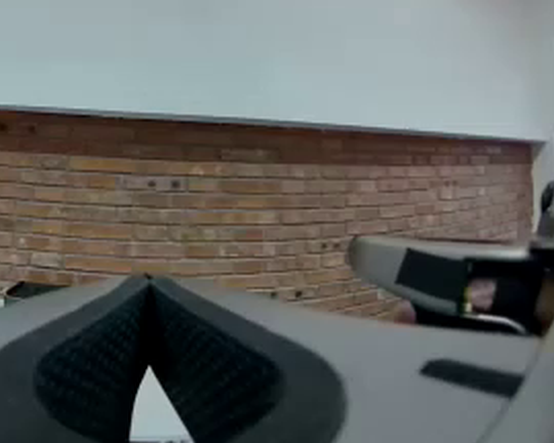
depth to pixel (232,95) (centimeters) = 101
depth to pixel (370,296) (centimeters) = 155
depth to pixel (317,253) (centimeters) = 138
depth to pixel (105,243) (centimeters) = 99
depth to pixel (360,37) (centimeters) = 125
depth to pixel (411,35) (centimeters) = 141
